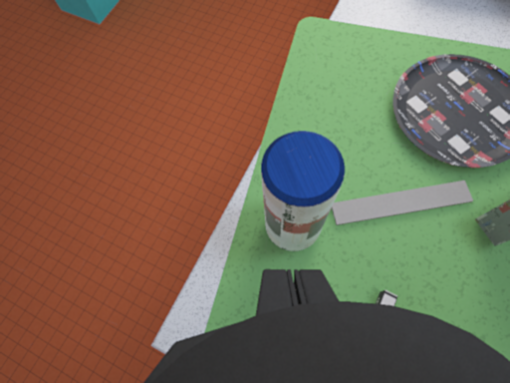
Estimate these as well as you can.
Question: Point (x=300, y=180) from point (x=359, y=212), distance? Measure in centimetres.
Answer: 14.7

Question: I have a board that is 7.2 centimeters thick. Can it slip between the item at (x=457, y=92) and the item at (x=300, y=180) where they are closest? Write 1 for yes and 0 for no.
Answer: 1

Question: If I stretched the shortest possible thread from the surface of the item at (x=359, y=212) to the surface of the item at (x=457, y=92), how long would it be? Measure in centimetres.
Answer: 1.3

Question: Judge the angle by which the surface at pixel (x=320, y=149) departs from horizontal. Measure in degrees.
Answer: 0

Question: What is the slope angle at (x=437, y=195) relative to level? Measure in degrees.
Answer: 0

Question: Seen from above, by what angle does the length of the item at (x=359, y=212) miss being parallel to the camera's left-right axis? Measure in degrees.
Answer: 9

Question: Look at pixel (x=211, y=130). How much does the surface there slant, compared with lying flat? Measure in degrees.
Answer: 0

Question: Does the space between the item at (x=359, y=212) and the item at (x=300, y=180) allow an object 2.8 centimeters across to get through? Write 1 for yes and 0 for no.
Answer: 0

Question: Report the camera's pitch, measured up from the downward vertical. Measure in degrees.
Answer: 22

